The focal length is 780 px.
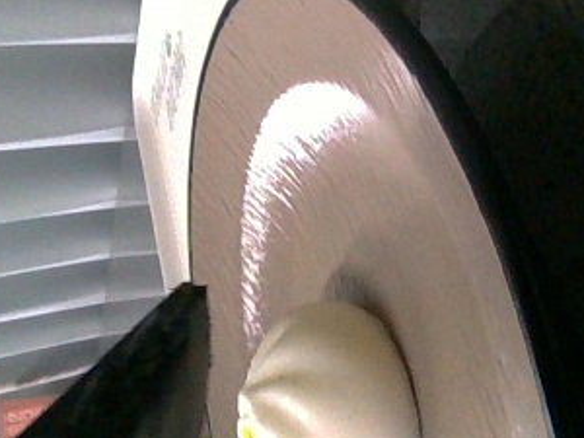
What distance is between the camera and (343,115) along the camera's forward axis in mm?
194

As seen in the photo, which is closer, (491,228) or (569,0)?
(491,228)

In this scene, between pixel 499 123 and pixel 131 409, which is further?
pixel 499 123

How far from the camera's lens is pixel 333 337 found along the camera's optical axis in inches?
7.71

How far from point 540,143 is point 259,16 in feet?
0.260

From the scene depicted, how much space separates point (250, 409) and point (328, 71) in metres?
0.086

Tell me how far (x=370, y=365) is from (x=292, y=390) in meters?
0.020

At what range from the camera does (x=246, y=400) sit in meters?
0.201

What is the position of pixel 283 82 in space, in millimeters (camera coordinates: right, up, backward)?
(-2, 38, -213)

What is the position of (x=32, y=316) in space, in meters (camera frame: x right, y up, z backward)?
(-0.376, -0.138, -1.179)

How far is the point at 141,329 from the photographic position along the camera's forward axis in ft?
0.290

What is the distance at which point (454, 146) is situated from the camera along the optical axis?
11.6cm

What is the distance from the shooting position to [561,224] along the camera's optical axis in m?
0.171

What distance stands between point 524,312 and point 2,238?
93.7 cm

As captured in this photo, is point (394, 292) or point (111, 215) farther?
point (111, 215)

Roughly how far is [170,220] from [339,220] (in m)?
0.366

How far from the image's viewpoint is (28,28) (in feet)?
2.123

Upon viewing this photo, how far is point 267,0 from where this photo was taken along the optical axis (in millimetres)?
192

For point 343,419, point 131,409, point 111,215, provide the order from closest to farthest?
1. point 131,409
2. point 343,419
3. point 111,215

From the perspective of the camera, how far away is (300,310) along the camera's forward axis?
209 mm

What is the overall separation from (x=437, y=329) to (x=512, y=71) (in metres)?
0.063

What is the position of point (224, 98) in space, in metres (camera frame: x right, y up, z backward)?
(-0.021, 0.039, -0.247)

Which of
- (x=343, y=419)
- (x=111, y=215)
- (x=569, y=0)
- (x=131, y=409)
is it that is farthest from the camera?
(x=111, y=215)
